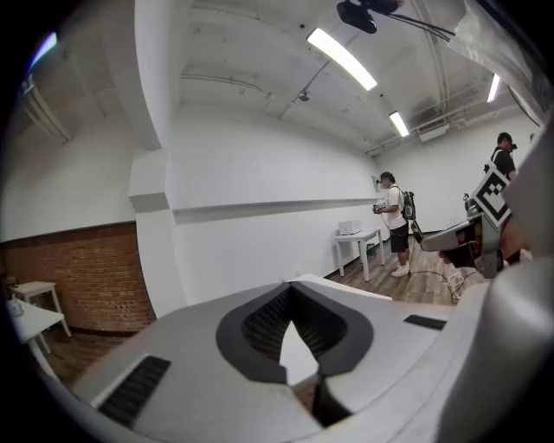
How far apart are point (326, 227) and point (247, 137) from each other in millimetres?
1835

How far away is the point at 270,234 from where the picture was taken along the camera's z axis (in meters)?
1.636

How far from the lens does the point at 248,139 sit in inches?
59.33

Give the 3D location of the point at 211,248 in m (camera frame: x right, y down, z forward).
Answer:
(-0.719, 0.312, 1.291)

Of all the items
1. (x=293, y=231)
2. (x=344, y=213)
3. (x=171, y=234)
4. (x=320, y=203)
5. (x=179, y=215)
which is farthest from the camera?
(x=344, y=213)

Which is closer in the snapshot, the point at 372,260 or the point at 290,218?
the point at 290,218

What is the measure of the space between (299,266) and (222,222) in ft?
3.856

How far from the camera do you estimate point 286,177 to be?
172.7cm

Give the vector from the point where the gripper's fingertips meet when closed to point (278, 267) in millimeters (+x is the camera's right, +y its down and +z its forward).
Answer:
(-15, 571, 1521)

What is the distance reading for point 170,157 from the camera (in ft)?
3.300

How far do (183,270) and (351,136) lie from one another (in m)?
3.777

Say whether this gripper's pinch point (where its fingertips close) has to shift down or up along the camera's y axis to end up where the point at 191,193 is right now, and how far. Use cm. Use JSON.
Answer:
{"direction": "up", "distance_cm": 31.9}

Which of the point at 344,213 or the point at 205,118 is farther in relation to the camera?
the point at 344,213

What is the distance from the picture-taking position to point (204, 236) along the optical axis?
127.1 centimetres

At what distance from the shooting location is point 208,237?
1288mm

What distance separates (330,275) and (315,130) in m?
2.695

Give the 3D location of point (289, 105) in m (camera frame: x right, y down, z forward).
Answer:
(0.154, -1.660, 1.526)

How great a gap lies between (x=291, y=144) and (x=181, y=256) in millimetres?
2056

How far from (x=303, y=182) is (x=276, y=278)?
139.4cm

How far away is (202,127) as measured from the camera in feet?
4.029

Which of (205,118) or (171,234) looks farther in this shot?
(205,118)

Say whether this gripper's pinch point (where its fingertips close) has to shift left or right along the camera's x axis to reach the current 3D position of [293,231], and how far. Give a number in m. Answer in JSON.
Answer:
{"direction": "right", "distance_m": 0.189}

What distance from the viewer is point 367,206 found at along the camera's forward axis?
2.922m

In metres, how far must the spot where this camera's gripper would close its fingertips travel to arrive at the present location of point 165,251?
1.358

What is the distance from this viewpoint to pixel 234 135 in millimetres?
1417

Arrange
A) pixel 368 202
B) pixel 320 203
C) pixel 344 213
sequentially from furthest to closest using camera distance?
pixel 368 202 → pixel 344 213 → pixel 320 203

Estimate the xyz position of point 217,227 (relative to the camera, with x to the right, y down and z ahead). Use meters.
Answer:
(-0.668, 0.081, 1.348)
